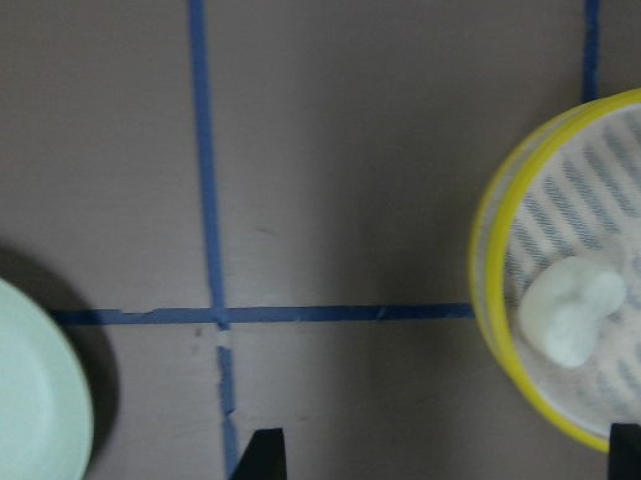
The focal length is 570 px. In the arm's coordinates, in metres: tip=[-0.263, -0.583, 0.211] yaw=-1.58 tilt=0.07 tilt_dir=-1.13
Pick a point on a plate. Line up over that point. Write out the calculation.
Plate: pixel (45, 396)
Spot straight below the gripper: (398, 300)
Offset right in the image ≈ -0.233 m
Offset up in the image ≈ -0.055 m
Image right, in the arm's axes = (cos(yaw), sin(yaw)) = (cos(-1.58), sin(-1.58)) = (-0.009, -1.000)
Image up, in the arm's axes = (-sin(yaw), cos(yaw)) = (1.000, -0.009)
Move = offset right × image right + offset up × image up = -0.233 × (-0.009, -1.000) + (-0.055) × (1.000, -0.009) = (-0.053, 0.233) m
Target = tip + move = (-0.263, -0.583) + (-0.053, 0.233) = (-0.316, -0.350) m
Length of the move = √((-0.053)² + 0.233²) = 0.239 m
Lined up to begin with (within 0.02 m)? 0.239 ≥ 0.02, so no
